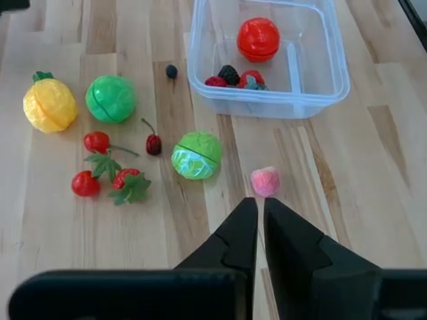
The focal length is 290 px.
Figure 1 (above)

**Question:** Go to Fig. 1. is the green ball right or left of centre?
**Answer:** Left

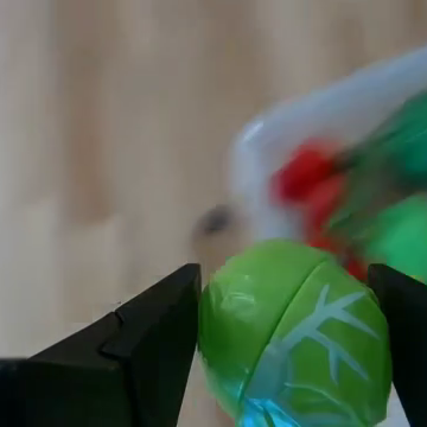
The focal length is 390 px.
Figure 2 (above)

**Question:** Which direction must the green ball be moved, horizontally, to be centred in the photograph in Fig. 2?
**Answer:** Left

